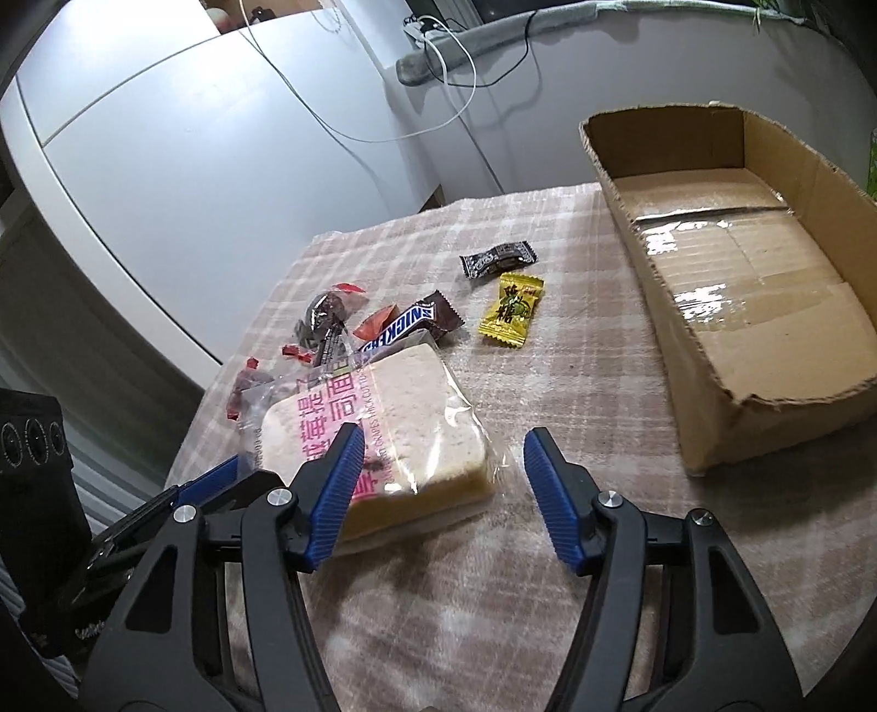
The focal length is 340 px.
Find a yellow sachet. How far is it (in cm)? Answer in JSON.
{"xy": [507, 322], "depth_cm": 18.5}
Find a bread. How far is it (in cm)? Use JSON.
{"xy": [425, 436], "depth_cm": 12.6}
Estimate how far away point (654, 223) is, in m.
0.18
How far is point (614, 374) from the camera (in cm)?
14.3
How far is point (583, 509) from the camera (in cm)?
7.0
